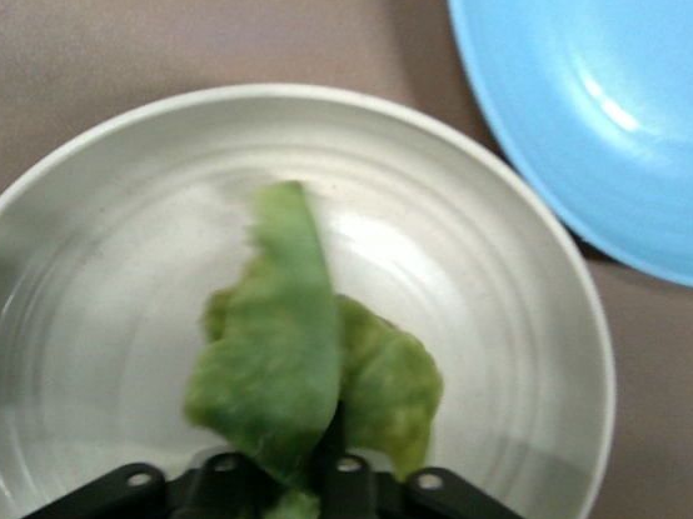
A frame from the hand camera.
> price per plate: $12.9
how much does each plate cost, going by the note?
each plate costs $12.9.
> What's the 3D distance the lettuce located at (x=288, y=355) to the spot at pixel (x=503, y=420)?
Roughly 3.1 inches
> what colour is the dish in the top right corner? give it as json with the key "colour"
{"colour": "blue"}
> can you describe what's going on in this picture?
a black gripper is holding a green leafy item over a whitish plate with ring-like ridges. part of a blue dish shows in the top right corner, and everything is on a brownish surface. the leafy item looks a bit blurry.
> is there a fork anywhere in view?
no, there isn't one
